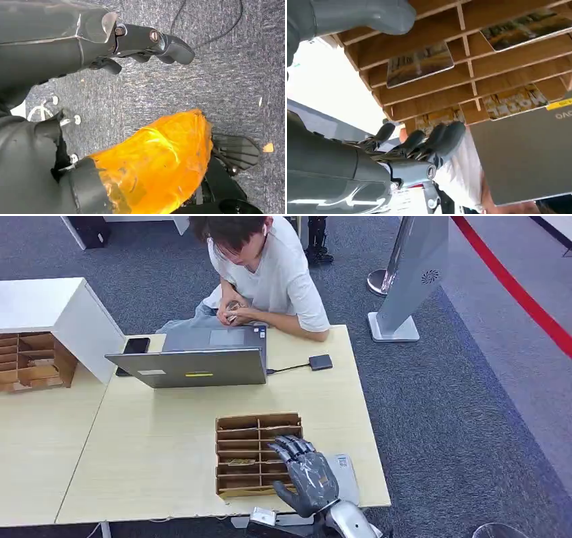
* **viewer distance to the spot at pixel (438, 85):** 19.9 centimeters
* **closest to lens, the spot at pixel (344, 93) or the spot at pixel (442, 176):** the spot at pixel (344, 93)
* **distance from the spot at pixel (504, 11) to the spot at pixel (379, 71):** 12.3 centimeters
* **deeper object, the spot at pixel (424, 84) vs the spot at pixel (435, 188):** the spot at pixel (435, 188)
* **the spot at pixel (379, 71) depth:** 19.2 centimeters
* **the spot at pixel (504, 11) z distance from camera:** 16.2 centimeters
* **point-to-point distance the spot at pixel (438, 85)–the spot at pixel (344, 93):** 24.5 centimeters
